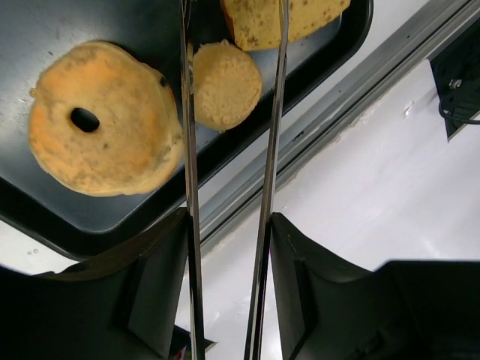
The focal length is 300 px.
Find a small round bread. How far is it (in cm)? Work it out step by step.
Location: (225, 85)
Edge pixels: (227, 42), (227, 129)
Apparent size = 129 - 42 = 87 px
Real size: about 6.4 cm
Distance from the camera = focal length * real size / apparent size = 300 * 6.4 / 87 = 22.1 cm
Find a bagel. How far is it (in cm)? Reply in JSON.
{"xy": [105, 127], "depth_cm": 20.3}
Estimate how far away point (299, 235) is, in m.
0.106
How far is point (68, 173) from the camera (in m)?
0.209
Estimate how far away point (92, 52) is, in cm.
19.2
